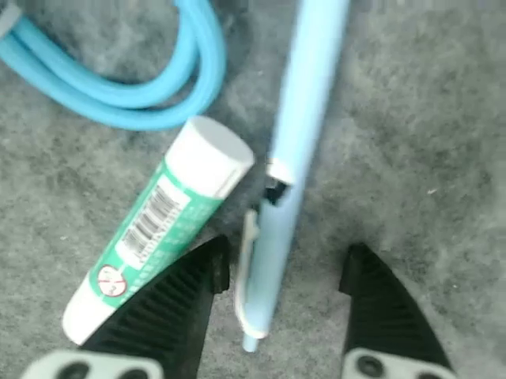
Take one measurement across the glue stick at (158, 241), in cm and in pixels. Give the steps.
Real size: about 2.0 cm
Endpoints: (127, 216), (178, 257)
Size in pixels = sqrt((178 - 127)^2 + (257 - 216)^2) = 65 px
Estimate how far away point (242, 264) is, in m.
0.122
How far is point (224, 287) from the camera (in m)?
0.124
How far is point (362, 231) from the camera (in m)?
0.112
